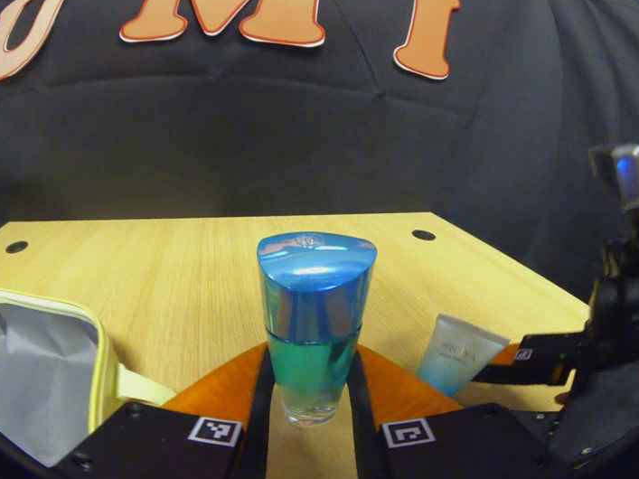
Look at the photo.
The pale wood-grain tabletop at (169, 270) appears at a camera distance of 0.41 metres.
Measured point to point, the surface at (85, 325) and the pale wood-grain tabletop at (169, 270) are 0.21 metres apart.
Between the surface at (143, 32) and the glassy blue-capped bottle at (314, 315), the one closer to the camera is the glassy blue-capped bottle at (314, 315).
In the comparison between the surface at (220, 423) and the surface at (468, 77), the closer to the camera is the surface at (220, 423).
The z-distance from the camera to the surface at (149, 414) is 0.07 metres.
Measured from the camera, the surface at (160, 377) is 0.23 metres away.
